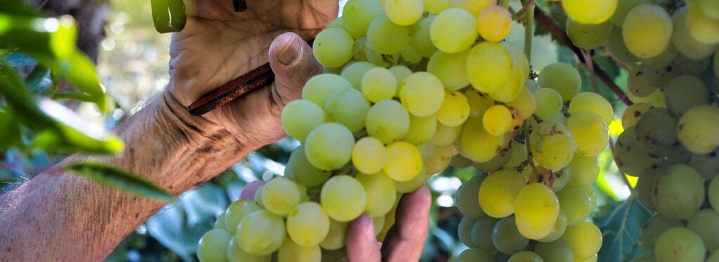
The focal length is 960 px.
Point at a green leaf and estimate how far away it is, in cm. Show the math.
Location: (120, 180)
Edges: (63, 167), (173, 197)
Apparent size = sqrt((173 - 63)^2 + (197 - 167)^2) = 114 px
Physical size: about 4.5 cm
Depth = focal length * physical size / apparent size = 960 * 4.5 / 114 = 37.9 cm
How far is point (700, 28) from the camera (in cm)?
42.5
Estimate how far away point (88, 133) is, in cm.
34.2
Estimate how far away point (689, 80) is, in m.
0.449
